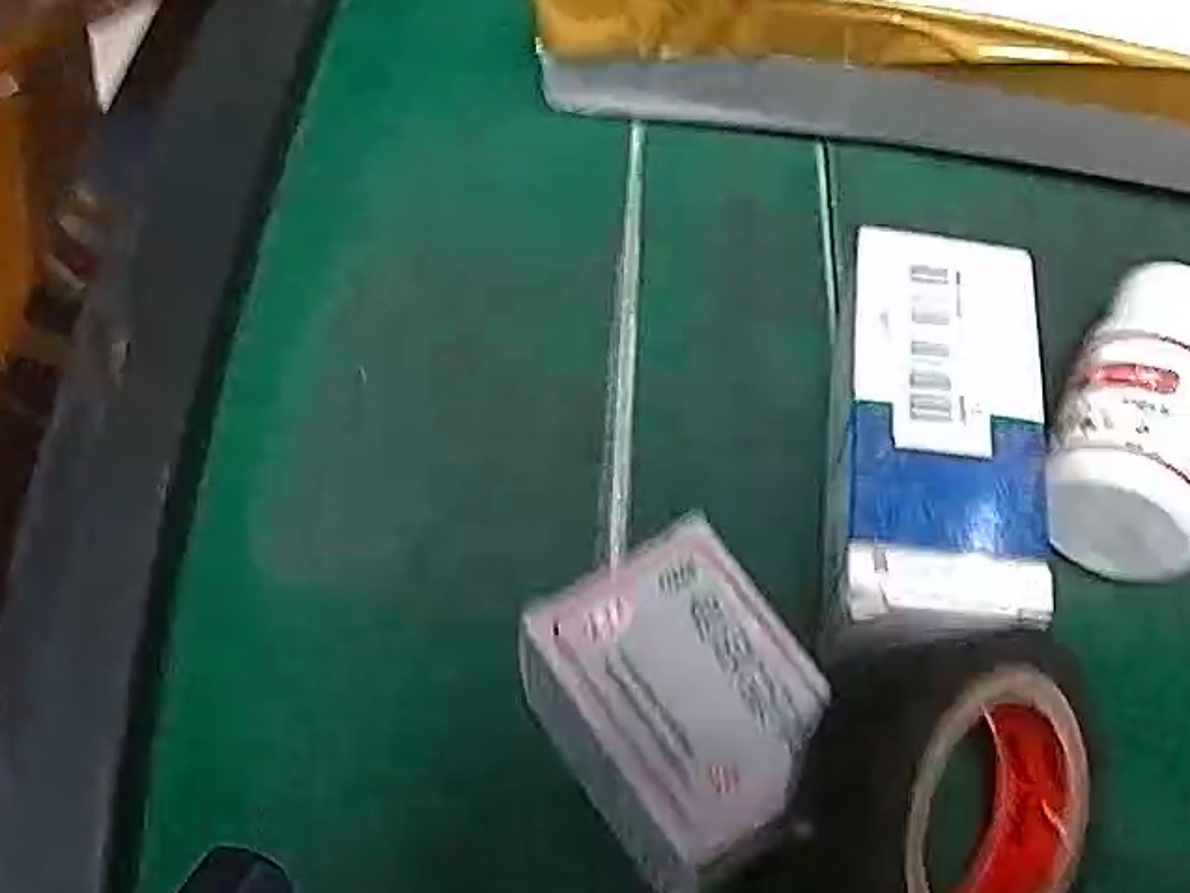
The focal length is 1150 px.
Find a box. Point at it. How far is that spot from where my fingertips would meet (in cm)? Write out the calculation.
Where the fingertips would meet: at (766, 821), depth ≈ 13.1 cm
Box: at (935, 481), depth ≈ 18.9 cm
Forward = object depth − fingertip depth = 18.9 − 13.1 = 5.8 cm
Right of the fingertips ≈ 2.8 cm
Down from the fingertips ≈ -4.2 cm
Straight-line distance = √(forward² + right² + down²) = √(5.8² + 2.8² + (-4.2)²) = 7.7 cm
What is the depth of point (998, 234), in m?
0.261
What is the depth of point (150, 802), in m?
0.178
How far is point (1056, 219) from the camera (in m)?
0.266
